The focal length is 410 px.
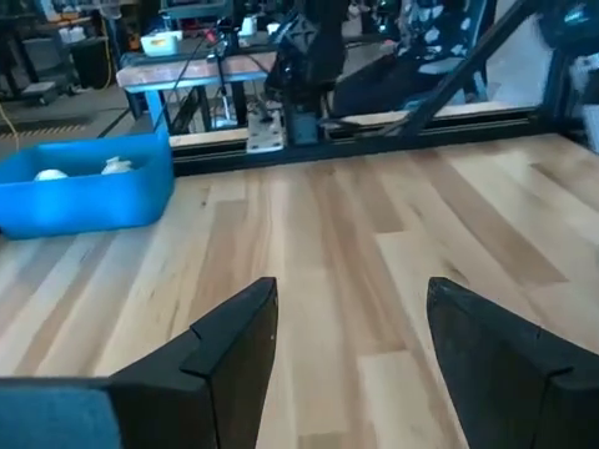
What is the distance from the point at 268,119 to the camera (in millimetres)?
654

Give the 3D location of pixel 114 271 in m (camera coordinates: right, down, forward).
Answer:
(-0.167, 0.042, 0.374)

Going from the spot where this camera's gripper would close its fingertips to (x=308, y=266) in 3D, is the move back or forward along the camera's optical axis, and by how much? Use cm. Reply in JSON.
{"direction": "forward", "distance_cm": 24.0}

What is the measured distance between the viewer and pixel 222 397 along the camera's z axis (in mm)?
63

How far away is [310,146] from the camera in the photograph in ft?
1.778

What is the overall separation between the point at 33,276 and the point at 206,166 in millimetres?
240

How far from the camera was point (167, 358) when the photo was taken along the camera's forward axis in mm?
63

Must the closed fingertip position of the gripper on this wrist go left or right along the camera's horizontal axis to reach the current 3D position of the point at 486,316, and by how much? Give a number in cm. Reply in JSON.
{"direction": "right", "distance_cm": 2.1}

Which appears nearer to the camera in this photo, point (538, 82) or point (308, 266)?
point (308, 266)

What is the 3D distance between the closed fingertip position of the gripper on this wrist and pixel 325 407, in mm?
149

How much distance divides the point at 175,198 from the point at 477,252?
1.118 feet

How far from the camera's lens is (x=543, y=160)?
477 mm

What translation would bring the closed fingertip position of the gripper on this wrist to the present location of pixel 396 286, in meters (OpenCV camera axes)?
(0.060, 0.028, 0.205)

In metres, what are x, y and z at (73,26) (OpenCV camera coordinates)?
(-2.480, -2.173, 4.551)

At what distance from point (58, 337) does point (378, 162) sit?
1.278 ft

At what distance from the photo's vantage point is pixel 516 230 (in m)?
0.360

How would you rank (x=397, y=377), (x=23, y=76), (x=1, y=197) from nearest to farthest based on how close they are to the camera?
(x=397, y=377) < (x=1, y=197) < (x=23, y=76)

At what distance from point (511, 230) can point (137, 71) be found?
4.742 ft

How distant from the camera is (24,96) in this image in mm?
4418

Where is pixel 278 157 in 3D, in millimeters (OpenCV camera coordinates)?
(-27, -89, 544)

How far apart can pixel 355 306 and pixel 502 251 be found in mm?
141

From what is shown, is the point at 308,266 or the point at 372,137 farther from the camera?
the point at 372,137

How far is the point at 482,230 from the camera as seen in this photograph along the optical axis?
36.6 centimetres

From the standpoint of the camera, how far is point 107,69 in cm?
472.6

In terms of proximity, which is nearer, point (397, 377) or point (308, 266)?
point (397, 377)

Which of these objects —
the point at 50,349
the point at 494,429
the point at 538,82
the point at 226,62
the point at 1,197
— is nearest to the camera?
the point at 494,429
